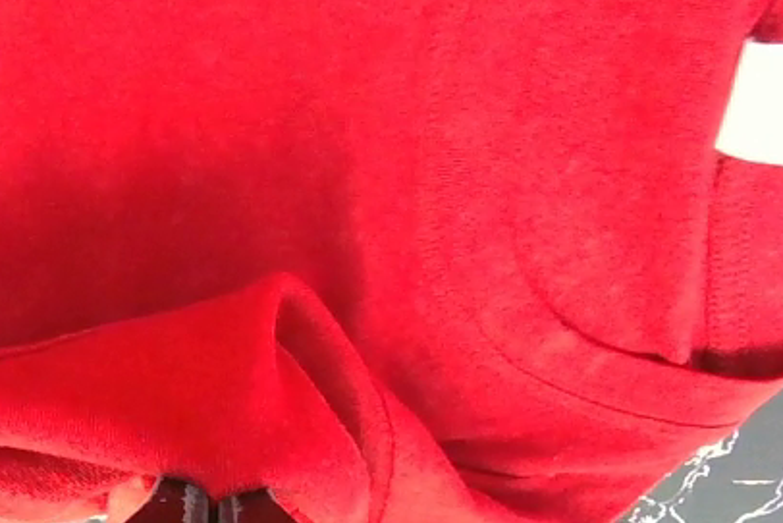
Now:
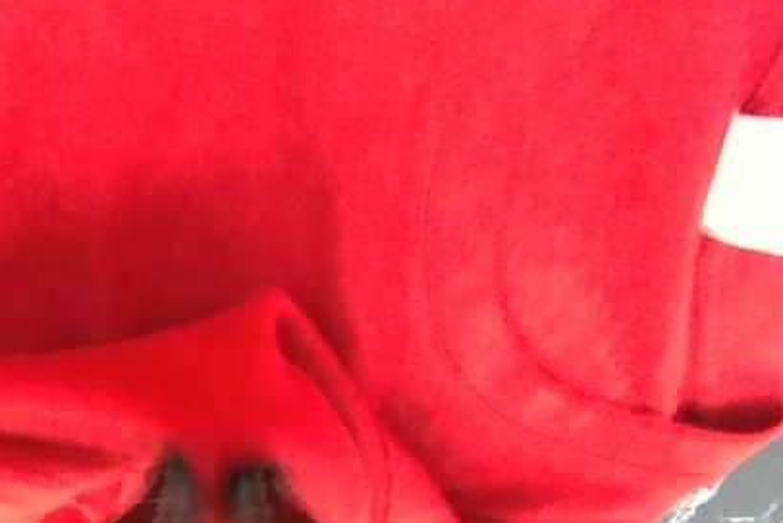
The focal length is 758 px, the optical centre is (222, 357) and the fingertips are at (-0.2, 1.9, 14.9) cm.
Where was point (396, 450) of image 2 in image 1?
[399, 414]
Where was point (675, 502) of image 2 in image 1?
[689, 455]
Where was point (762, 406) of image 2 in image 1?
[777, 351]
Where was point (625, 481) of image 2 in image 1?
[637, 433]
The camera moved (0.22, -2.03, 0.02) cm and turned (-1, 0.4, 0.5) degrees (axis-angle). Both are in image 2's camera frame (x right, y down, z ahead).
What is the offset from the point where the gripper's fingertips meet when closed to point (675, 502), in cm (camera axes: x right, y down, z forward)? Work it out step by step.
Match in image 1: (689, 455)
Lens distortion: small
Corrected for the turn = (689, 455) rotated by (1, -0.4, -0.5) degrees = (682, 437)
Disparity in y = 437 - 502 = -65 px
Pixels from centre = 437 - 357 = 80 px
Depth = (focal length * move down - pixels from centre * move ahead) / disparity = (758 * (-2.03) - 80 * 0.02) / (-65) = (-1538.74 - 1.6) / (-65) = -1540.34 / (-65) = 23.7 cm
Right of the camera ≈ 14.4 cm
Down from the camera ≈ 4.6 cm
From the fingertips = (right, down, depth) - fingertips = (14.4, 4.6, 23.7) - (-0.2, 1.9, 14.9) = (14.6, 2.7, 8.8) cm
Between the fingers? no
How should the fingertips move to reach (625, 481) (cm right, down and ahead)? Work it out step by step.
Match in image 1: (637, 433)
Lens distortion: small
Corrected for the turn = (637, 433) rotated by (1, -0.4, -0.5) degrees = (630, 416)
Disparity in y = 416 - 481 = -65 px
Pixels from centre = 416 - 357 = 59 px
Depth = (focal length * move down - pixels from centre * move ahead) / disparity = (758 * (-2.03) - 59 * 0.02) / (-65) = (-1538.74 - 1.18) / (-65) = -1539.92 / (-65) = 23.7 cm
Right of the camera ≈ 12.8 cm
Down from the camera ≈ 3.9 cm
From the fingertips = (right, down, depth) - fingertips = (12.8, 3.9, 23.7) - (-0.2, 1.9, 14.9) = (13.0, 2.0, 8.8) cm
Between the fingers? no
